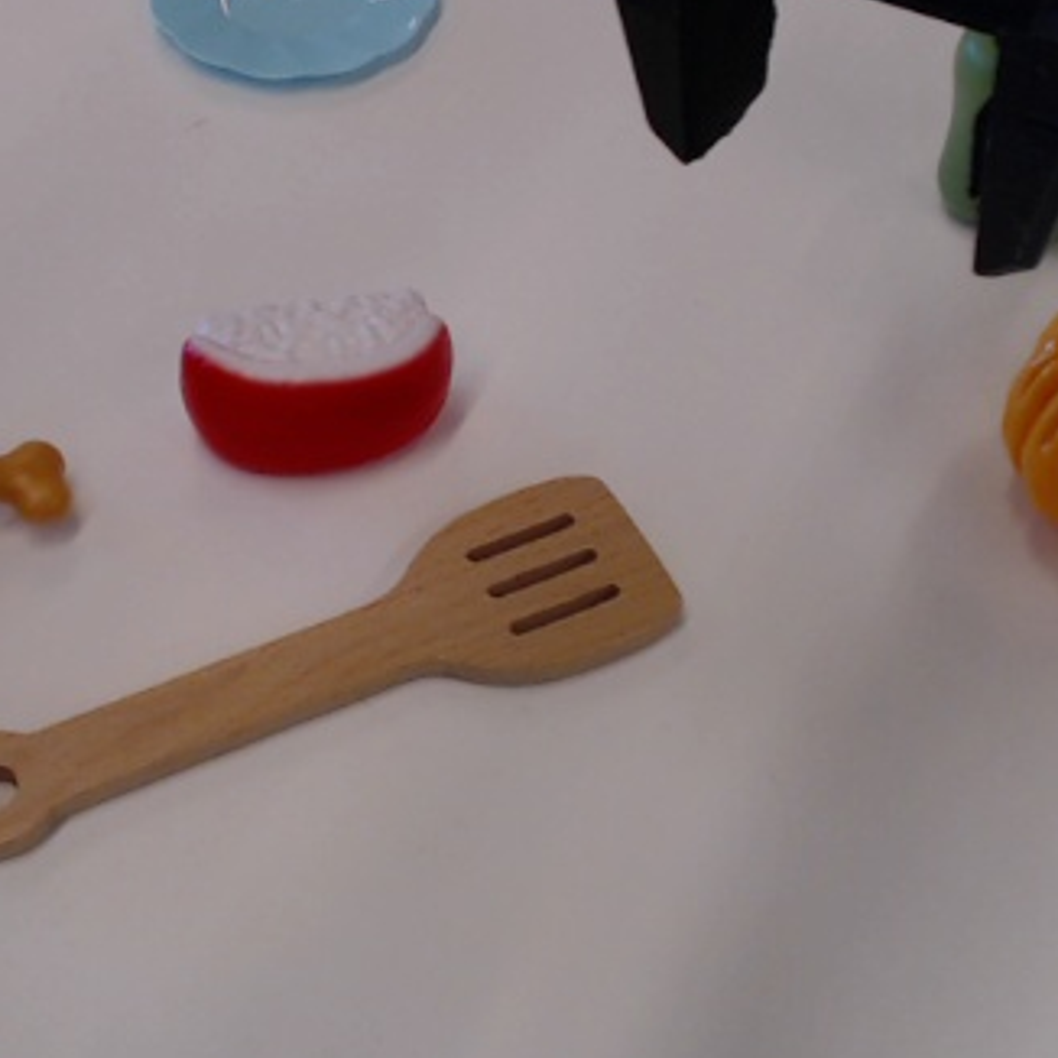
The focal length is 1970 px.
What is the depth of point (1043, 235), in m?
0.29
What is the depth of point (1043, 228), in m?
0.29
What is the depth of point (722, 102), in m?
0.33
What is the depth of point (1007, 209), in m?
0.29
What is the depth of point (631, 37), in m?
0.32
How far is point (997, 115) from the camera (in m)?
0.28
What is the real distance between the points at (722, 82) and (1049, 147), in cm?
6.5
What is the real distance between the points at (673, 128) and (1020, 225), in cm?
6.0
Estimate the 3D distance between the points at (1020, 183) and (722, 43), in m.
0.06
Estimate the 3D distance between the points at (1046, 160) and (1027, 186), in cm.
0.7
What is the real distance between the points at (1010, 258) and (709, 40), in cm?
5.9
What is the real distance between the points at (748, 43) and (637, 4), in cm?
3.0
